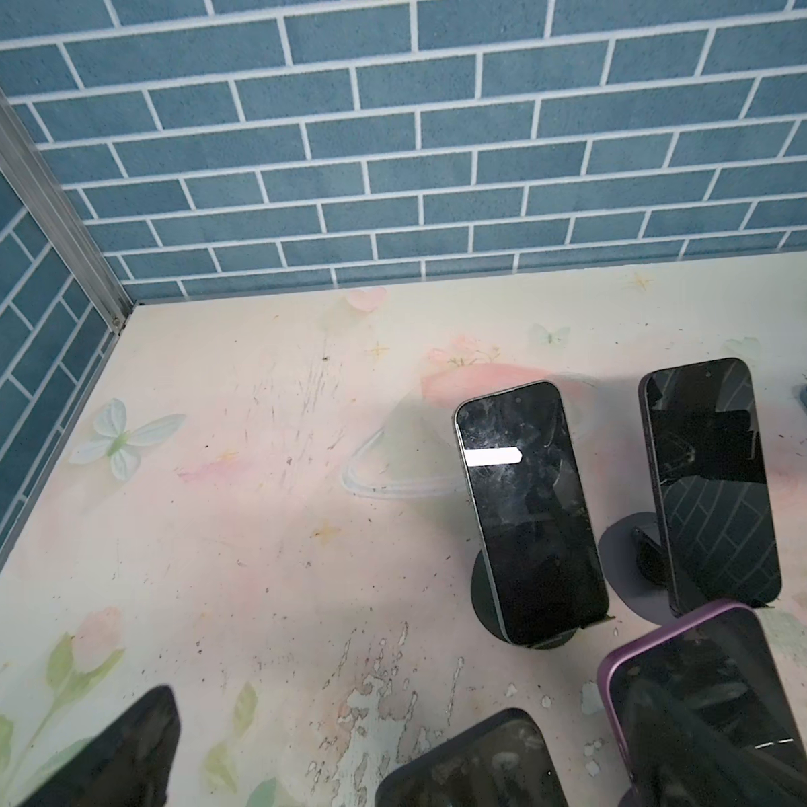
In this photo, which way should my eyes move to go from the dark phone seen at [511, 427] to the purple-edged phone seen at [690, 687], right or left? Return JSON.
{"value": "right"}
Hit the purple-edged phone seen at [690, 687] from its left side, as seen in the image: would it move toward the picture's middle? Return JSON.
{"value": "no"}
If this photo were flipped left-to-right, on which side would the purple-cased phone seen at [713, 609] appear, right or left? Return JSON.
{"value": "left"}
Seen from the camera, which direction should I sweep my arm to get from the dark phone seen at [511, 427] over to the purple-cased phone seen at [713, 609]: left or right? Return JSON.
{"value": "right"}
